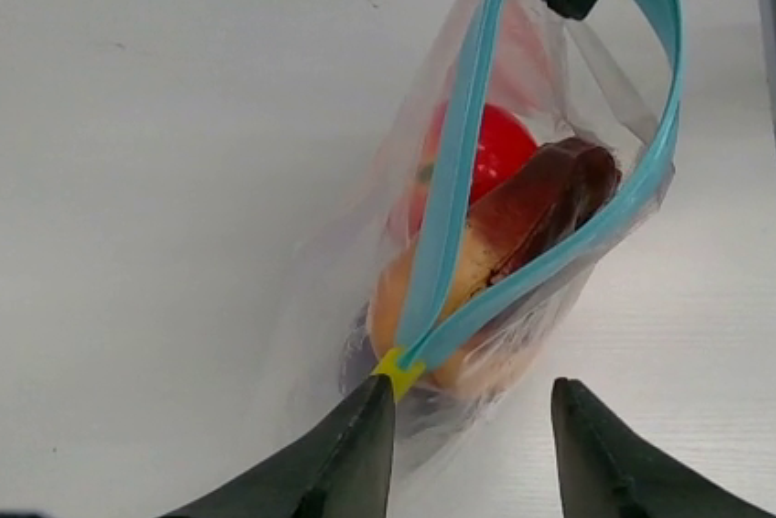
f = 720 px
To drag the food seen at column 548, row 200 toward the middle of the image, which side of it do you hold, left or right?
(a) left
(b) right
a
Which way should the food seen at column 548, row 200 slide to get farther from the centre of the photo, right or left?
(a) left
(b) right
b
